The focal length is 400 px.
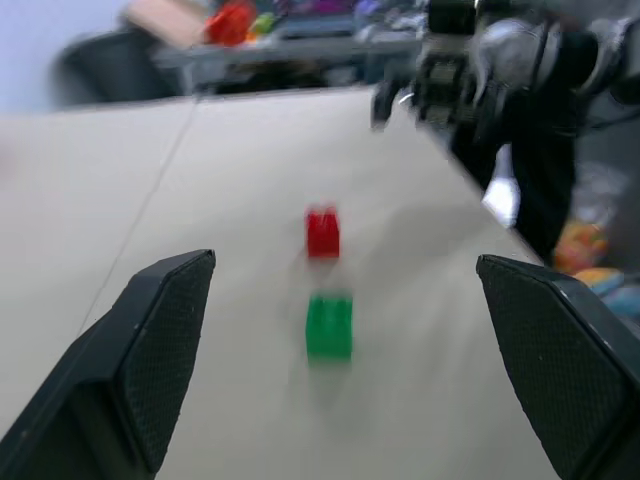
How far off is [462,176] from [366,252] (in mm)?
226

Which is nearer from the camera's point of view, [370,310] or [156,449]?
[156,449]

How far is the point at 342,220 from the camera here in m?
0.407

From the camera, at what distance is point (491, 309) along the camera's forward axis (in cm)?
9.8

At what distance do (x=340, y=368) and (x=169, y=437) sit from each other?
0.201 metres

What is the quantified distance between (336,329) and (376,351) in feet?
0.120

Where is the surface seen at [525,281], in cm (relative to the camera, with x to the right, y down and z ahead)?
(4.2, 0.8, 8.1)

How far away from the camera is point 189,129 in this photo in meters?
0.669

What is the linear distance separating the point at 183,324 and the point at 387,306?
24.5cm

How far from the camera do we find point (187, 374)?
8.3cm

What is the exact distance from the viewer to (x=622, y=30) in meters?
0.393

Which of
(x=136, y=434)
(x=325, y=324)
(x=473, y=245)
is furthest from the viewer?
(x=473, y=245)

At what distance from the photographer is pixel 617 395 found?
5.8 cm

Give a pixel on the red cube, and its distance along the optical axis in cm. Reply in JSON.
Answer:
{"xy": [322, 231], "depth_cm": 34.8}

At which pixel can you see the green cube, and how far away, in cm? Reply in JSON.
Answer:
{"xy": [330, 325], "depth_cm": 26.2}

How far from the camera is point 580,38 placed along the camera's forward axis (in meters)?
0.398

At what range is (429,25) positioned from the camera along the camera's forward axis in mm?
351

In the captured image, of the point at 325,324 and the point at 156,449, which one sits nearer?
the point at 156,449

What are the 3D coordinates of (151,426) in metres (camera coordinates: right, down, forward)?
(-0.028, 0.031, 0.066)
